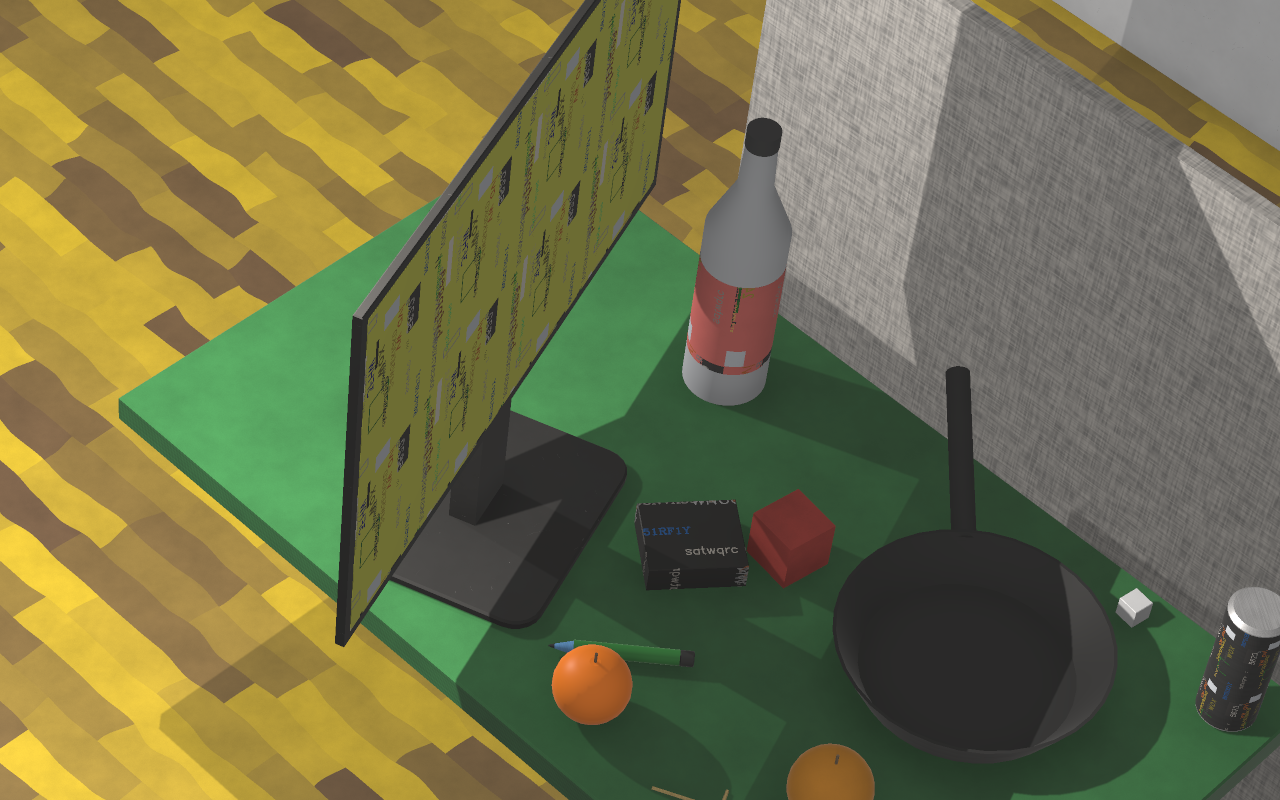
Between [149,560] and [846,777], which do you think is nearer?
[846,777]

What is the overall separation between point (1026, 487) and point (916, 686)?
2.501ft

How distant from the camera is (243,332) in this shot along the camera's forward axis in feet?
10.487

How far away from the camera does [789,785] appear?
2864mm

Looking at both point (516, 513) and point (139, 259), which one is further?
point (139, 259)

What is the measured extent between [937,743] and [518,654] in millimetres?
358

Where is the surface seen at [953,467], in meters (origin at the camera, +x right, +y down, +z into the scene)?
(0.271, 0.058, 3.097)

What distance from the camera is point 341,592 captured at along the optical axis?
2732mm

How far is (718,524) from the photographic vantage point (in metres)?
3.060

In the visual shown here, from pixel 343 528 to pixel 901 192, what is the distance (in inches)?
43.54

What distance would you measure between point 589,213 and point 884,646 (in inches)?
17.38

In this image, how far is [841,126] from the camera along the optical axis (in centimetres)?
363.8

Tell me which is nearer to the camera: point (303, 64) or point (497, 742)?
point (497, 742)

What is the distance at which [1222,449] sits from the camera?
347.1 cm

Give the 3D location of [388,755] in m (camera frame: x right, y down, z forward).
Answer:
(-0.282, 0.398, 4.004)

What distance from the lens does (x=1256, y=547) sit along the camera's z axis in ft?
11.506

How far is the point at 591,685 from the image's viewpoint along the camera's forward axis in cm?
289.3
